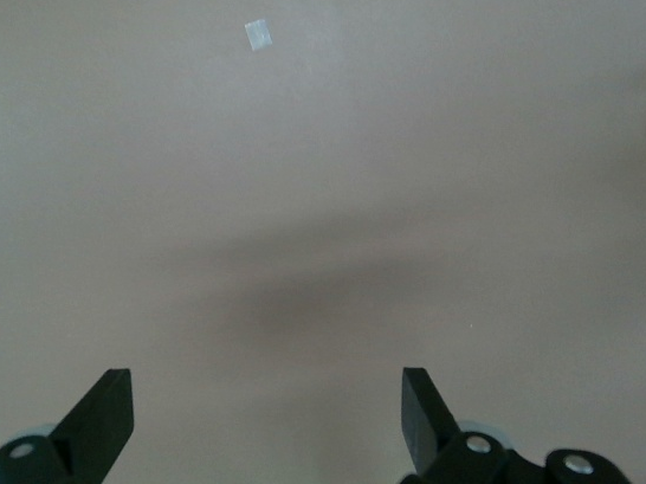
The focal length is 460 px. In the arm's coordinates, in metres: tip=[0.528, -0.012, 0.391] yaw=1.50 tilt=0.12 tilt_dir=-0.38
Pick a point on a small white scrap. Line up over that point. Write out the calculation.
Small white scrap: at (257, 28)
Spot straight below the gripper: (299, 191)
Error right in the picture ≈ -0.045 m
Error up in the picture ≈ 0.186 m
Picture right, in the arm's axes = (cos(yaw), sin(yaw)) = (cos(1.50), sin(1.50)) = (0.071, 0.997)
Picture up, in the arm's axes = (-sin(yaw), cos(yaw)) = (-0.997, 0.071)
Move = error right × picture right + error up × picture up = -0.045 × (0.071, 0.997) + 0.186 × (-0.997, 0.071) = (-0.189, -0.032) m
Goal = tip + move = (0.528, -0.012) + (-0.189, -0.032) = (0.339, -0.044) m
Length of the move = √((-0.189)² + (-0.032)²) = 0.192 m
Lined up to begin with (within 0.02 m)? 0.192 ≥ 0.02, so no
